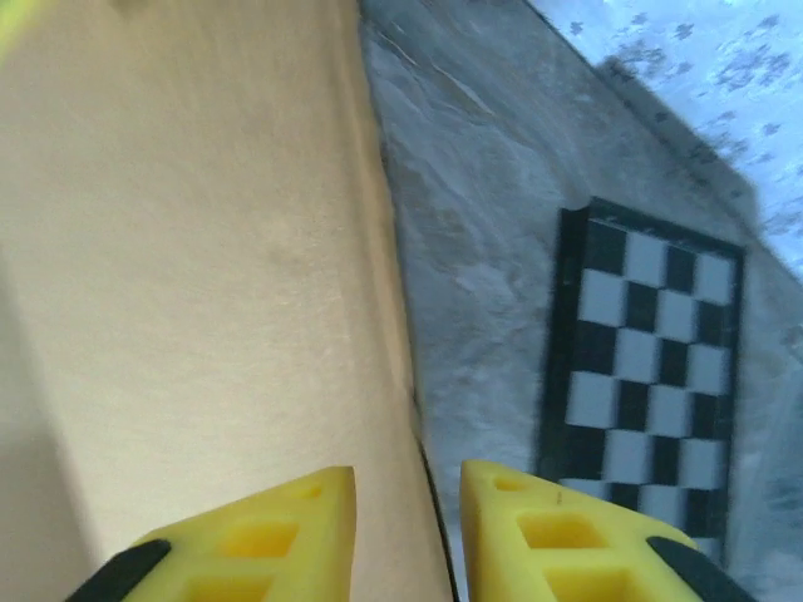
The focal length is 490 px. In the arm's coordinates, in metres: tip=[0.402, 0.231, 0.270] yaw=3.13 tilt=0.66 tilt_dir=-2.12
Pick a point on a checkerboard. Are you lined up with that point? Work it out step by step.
Checkerboard: at (636, 420)
Spot straight below the gripper: (266, 397)
Error right in the image ≈ 0.279 m
Error up in the image ≈ -0.028 m
Image right, in the arm's axes = (cos(yaw), sin(yaw)) = (cos(3.13), sin(3.13)) = (-1.000, 0.012)
Image up, in the arm's axes = (-sin(yaw), cos(yaw)) = (-0.012, -1.000)
Move = error right × image right + error up × image up = 0.279 × (-1.000, 0.012) + (-0.028) × (-0.012, -1.000) = (-0.279, 0.031) m
Goal = tip + move = (0.402, 0.231) + (-0.279, 0.031) = (0.123, 0.262) m
Length of the move = √((-0.279)² + 0.031²) = 0.281 m
Lined up (within 0.02 m)? 0.281 ≥ 0.02, so no
